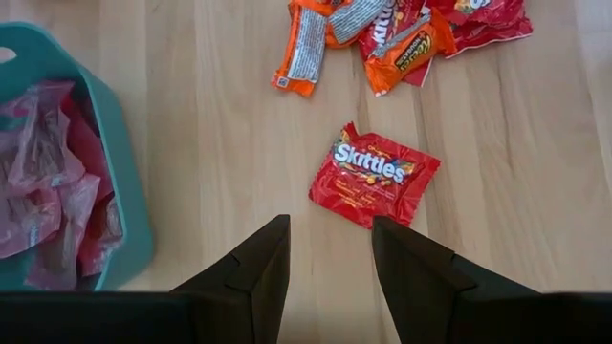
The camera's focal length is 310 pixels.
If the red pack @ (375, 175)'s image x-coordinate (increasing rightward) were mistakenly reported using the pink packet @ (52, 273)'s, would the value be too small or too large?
Too small
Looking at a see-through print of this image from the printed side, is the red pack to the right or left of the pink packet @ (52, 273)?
Right
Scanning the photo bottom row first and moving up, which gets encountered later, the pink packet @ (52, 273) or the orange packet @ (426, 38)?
The orange packet
